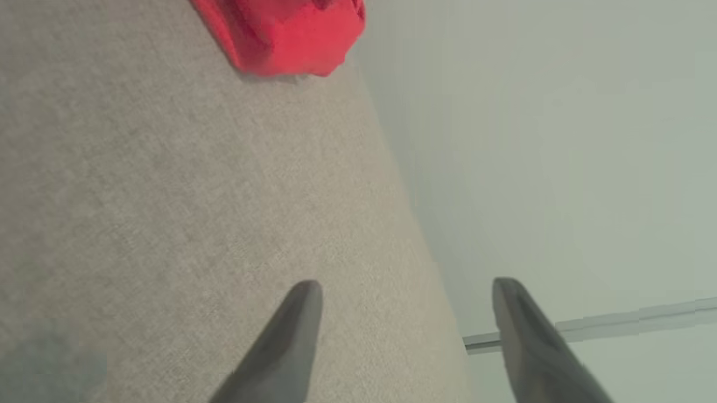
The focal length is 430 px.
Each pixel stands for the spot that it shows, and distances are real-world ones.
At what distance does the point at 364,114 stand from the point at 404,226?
112 mm

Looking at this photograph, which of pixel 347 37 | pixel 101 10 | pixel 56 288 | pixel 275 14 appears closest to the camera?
pixel 56 288

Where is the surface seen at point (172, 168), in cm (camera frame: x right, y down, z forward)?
(-7.0, -1.2, 17.4)

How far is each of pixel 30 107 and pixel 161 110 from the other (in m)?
0.045

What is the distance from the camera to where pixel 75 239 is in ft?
0.455

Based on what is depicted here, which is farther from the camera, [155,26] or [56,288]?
[155,26]

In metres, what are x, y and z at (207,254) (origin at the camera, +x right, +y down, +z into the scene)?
(-0.060, 0.021, 0.178)

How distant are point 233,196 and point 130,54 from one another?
0.065 metres

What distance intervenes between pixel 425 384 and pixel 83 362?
28.1cm

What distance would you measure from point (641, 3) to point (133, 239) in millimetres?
495

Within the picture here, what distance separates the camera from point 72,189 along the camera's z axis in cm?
14.1

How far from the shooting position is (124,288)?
14.8cm

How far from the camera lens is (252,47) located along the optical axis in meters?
0.213

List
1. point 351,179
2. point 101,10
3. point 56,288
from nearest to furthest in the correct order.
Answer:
point 56,288
point 101,10
point 351,179

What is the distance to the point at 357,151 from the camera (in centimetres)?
34.0

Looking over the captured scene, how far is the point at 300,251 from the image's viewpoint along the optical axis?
232mm

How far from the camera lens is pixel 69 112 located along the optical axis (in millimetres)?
145

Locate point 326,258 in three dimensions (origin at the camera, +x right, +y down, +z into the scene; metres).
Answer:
(-0.018, 0.033, 0.254)

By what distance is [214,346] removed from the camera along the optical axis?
0.568ft

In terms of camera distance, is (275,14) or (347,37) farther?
(347,37)

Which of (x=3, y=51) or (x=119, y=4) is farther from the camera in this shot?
(x=119, y=4)

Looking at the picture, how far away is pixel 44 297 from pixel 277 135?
0.133 metres

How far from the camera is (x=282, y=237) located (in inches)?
8.72
